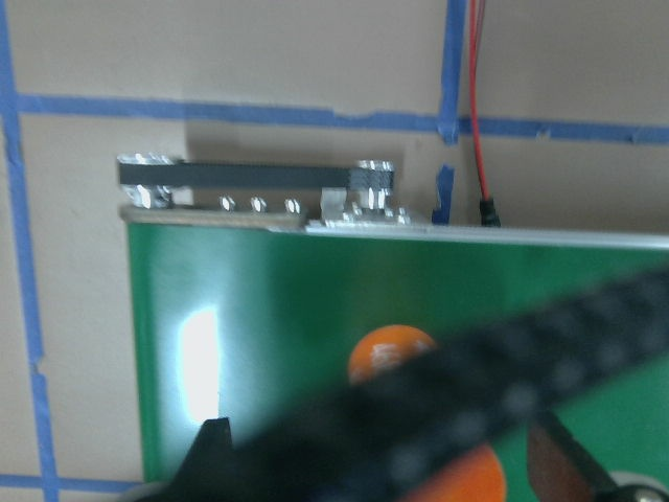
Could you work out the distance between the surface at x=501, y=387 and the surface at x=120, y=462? 10.5 inches
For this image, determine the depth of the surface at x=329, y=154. 10.6 inches
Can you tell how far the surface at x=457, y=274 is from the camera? 8.3 inches
